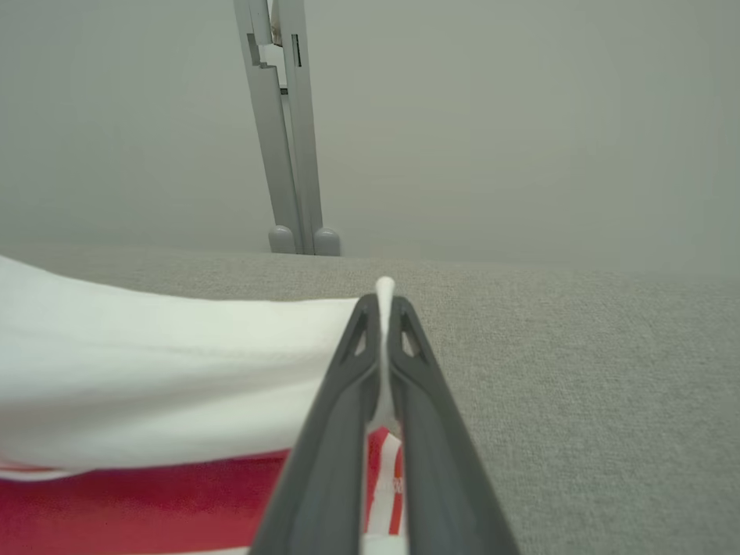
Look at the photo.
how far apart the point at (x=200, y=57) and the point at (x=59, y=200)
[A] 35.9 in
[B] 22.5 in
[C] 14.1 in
C
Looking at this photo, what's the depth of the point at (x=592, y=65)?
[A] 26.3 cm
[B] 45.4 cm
B
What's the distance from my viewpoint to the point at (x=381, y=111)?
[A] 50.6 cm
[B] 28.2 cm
A
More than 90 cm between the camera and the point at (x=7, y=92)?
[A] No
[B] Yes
A
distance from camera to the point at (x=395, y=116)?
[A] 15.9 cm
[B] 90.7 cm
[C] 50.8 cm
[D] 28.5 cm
C
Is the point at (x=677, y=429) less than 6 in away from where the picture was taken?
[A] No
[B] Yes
A
